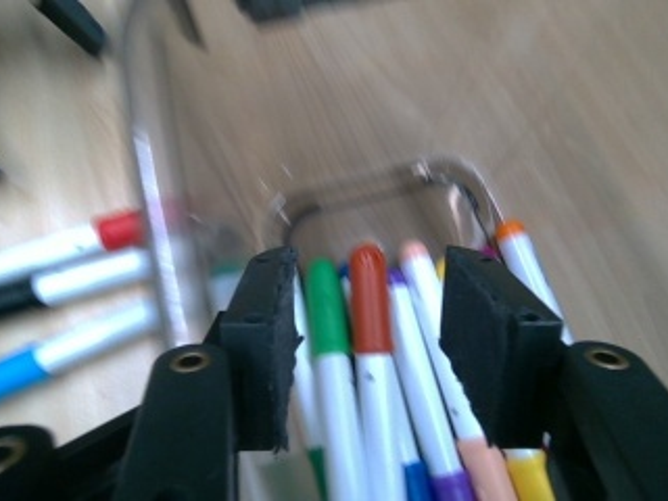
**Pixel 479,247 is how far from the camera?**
23.2 cm or so.

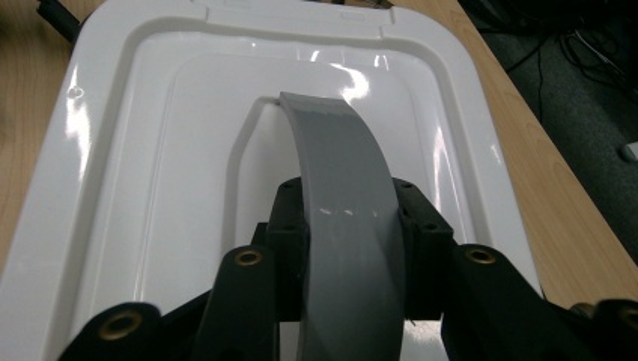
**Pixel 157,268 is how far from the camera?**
15.7 cm or so.

